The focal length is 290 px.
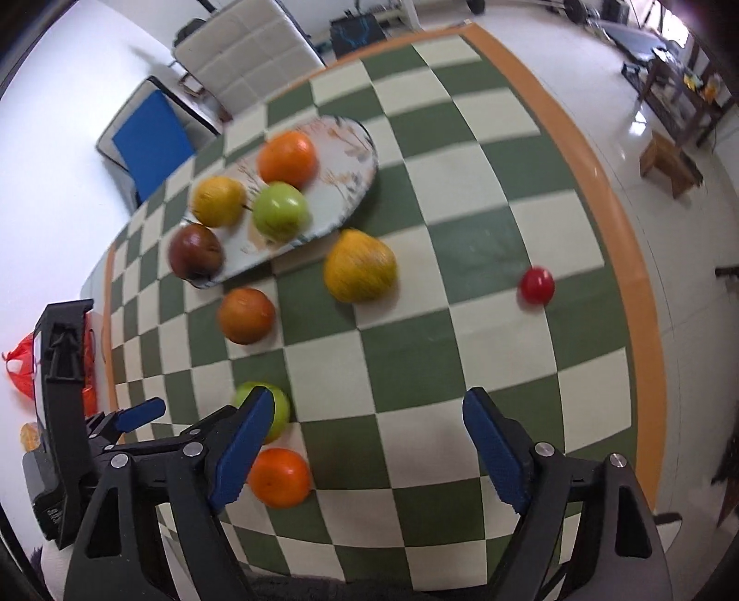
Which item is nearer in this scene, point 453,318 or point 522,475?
point 522,475

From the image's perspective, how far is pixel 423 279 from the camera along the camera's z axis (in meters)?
0.238

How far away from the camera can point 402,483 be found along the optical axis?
0.224 m

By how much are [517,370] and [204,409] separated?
355 millimetres

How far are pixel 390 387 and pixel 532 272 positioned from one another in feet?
0.493

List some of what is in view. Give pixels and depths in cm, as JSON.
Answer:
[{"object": "small red fruit", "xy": [537, 285], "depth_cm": 19.0}]

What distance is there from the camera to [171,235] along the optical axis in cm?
37.0

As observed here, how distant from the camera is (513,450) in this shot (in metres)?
0.075

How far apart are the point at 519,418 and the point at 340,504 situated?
189 millimetres

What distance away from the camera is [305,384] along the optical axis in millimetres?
264

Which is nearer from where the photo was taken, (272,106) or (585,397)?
(585,397)

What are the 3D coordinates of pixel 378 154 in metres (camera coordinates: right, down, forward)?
(0.012, -0.166, 0.265)

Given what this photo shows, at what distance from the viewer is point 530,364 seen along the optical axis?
203mm

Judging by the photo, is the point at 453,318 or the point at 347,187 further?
the point at 347,187

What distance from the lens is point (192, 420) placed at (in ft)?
1.029

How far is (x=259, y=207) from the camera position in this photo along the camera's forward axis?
23.8cm

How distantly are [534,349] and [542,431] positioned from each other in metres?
0.071

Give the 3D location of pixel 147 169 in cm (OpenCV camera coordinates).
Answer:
(-81.4, -53.6, 71.7)
